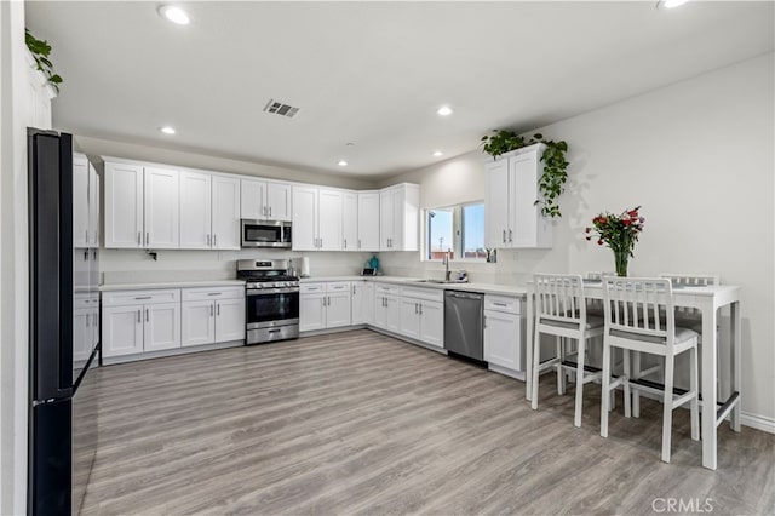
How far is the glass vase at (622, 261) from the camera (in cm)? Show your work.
Edge pixels: (620, 250), (623, 277)
Actual size ≈ 21.4 cm
Size in the image = √((623 - 620)² + (277 - 250)²) = 27 px
Focal length ≈ 360 px
Depth = focal length × actual size / size in the image = 360 × 21.4 / 27 = 285.3 cm
